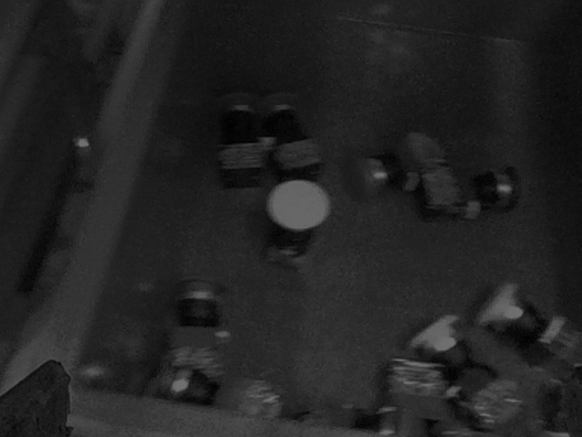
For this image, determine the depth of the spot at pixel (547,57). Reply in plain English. About 59.7 cm.
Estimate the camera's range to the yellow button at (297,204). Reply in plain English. 43.7 cm.
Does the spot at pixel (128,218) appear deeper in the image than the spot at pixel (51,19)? no
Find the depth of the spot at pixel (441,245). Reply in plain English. Approximately 48.3 cm.
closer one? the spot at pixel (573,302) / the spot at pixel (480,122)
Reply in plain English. Closer: the spot at pixel (573,302)
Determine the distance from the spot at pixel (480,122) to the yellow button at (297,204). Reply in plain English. Roughly 21.8 cm in a straight line.
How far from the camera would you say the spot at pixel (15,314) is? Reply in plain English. The camera is 40.3 cm from the spot at pixel (15,314).
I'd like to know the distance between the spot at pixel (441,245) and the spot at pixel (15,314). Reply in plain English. I'd say 31.9 cm.
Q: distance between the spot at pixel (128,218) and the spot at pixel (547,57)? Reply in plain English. My estimate is 46.8 cm.
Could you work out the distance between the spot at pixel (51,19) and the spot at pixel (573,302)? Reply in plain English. roughly 42.4 cm
